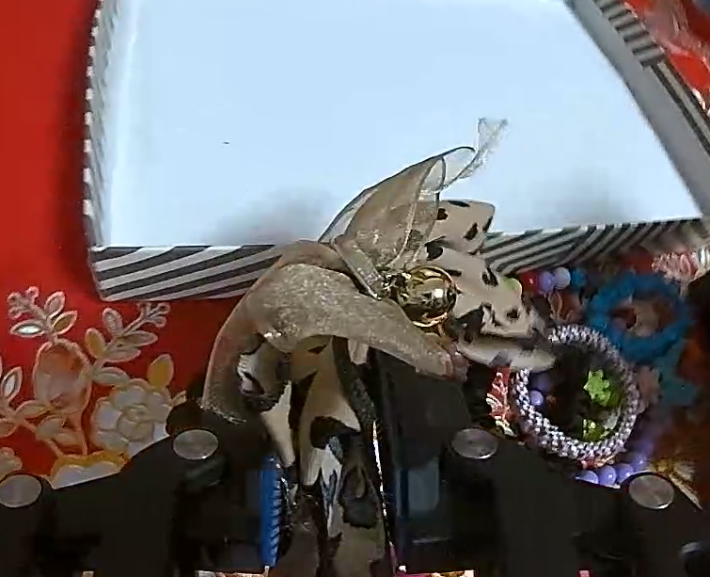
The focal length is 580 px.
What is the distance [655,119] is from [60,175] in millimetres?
343

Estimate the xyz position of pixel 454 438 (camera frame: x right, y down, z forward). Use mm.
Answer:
(15, 23, 85)

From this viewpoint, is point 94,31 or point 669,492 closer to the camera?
point 669,492

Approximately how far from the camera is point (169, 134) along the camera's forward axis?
0.228m

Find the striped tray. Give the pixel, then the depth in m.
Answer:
[186, 277], 0.180 m

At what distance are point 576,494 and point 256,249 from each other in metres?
0.123

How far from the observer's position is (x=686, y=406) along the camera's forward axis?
0.231 m

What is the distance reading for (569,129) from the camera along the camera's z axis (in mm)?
299

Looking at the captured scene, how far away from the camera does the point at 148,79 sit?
23.9 centimetres

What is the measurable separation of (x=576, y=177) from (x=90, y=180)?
23.1 centimetres

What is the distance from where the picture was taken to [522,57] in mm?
322

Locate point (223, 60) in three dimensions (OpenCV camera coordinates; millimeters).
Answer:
(-63, -107, 256)

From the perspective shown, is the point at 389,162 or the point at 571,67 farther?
the point at 571,67

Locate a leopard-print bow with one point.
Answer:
[393,296]

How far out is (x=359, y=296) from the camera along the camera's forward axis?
0.120 meters

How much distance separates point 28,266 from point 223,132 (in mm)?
100

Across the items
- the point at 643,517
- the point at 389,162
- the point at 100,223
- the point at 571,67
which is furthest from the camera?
the point at 571,67

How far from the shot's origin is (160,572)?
0.059 metres

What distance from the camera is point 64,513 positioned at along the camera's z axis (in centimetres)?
7.0
